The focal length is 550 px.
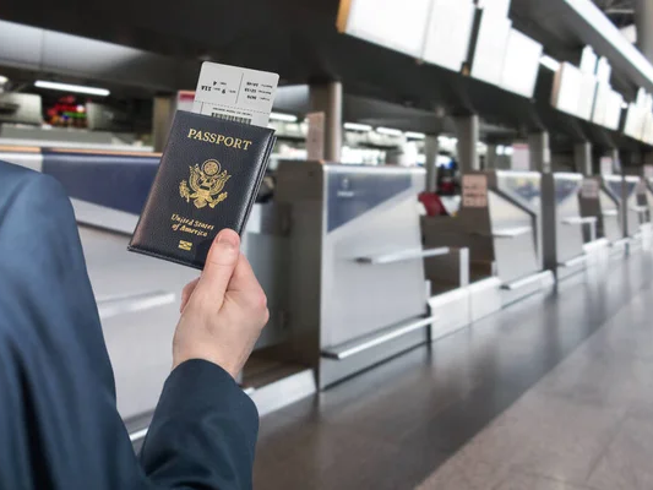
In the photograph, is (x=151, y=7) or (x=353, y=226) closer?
(x=353, y=226)

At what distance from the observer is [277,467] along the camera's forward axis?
2345 millimetres

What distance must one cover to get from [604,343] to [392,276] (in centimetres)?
177

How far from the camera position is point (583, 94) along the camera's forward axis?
909 centimetres

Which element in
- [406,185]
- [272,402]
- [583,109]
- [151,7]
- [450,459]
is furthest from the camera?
[583,109]

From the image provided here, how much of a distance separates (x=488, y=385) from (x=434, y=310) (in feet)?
3.50

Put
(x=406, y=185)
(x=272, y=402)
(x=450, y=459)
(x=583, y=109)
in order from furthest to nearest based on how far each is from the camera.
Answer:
(x=583, y=109), (x=406, y=185), (x=272, y=402), (x=450, y=459)

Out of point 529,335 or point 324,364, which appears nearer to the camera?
point 324,364

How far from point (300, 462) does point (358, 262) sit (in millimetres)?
1462

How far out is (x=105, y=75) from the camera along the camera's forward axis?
8946 mm

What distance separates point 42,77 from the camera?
9997 millimetres

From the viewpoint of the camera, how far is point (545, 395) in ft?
10.3

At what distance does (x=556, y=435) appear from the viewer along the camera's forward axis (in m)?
2.61

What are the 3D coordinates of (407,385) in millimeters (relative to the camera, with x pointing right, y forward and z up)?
(493, 3349, -854)

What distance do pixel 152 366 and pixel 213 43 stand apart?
576 centimetres

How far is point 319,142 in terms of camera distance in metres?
3.39

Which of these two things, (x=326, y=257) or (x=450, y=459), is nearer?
(x=450, y=459)

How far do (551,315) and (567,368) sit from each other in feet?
5.54

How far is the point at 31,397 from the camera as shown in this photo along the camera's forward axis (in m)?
0.41

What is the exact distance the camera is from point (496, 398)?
10.2ft

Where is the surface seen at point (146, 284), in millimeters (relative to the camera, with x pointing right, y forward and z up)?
(-805, 2494, -178)

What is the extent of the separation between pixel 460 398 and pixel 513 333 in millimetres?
1644

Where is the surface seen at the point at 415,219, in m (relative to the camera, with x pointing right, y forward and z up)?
(0.68, 4.15, 0.19)
